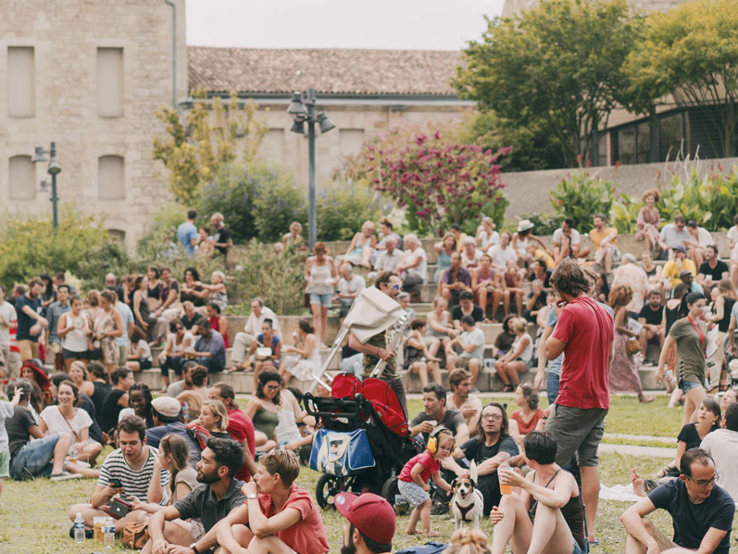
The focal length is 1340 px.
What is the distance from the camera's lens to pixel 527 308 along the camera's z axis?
21.4 metres

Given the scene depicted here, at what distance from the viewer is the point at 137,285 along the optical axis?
2151cm

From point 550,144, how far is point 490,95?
2.58 m

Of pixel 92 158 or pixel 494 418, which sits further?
pixel 92 158

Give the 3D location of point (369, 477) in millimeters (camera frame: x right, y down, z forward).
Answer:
(4, 1669, 11220)

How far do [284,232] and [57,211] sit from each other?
1189 cm

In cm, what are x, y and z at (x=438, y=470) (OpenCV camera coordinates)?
(55, 153, 1074)

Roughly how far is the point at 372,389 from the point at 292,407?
3.26 m

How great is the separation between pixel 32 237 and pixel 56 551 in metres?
21.2

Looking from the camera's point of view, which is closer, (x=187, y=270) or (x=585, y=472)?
(x=585, y=472)

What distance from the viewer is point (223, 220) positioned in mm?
28890

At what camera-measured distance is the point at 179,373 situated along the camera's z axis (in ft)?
63.8

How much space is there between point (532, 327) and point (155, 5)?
27580 mm

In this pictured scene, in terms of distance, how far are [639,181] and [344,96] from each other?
17.5m

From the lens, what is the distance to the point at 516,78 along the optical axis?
127ft

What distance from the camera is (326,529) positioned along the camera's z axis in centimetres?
1077

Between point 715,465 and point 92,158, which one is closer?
point 715,465

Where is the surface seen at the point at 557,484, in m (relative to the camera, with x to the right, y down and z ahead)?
(1.21, 1.33, 8.72)

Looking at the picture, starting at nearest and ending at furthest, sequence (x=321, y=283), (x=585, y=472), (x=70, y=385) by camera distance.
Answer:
(x=585, y=472) < (x=70, y=385) < (x=321, y=283)

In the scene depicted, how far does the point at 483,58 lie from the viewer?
3916cm

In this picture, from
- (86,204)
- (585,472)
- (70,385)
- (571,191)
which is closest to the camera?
(585,472)

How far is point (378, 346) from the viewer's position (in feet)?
42.0

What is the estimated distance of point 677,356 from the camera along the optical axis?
643 inches
